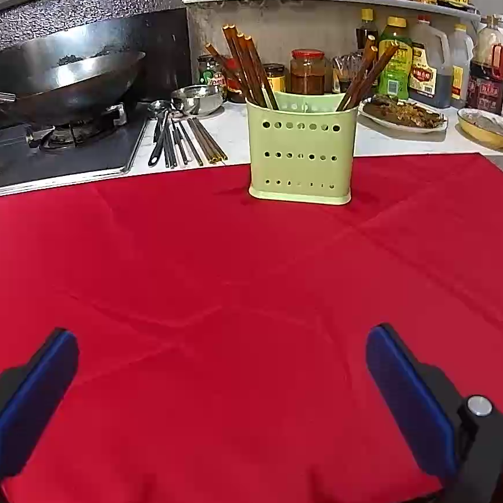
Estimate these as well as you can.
Sweeping your eyes across from the right edge, would the wok be seen after or before the midpoint?
Answer: after
Which way should the wok be pushed to move it toward the nearest side edge of the photo, left or right?
Answer: left
